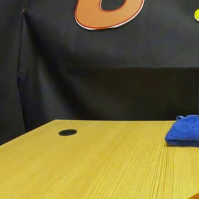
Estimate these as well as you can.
Input: Find the real distance, not the image one, between the wooden table located at x=92, y=177 and the surface at x=69, y=96. Answer in centimeters. Leave out the unit.
Output: 47.9
Input: Need the farther of the surface at x=180, y=87 and the wooden table located at x=92, y=177 from the camera.
Output: surface at x=180, y=87
Input: Distance of the surface at x=138, y=195 from camera < 20 cm? (Y/N)
Output: N
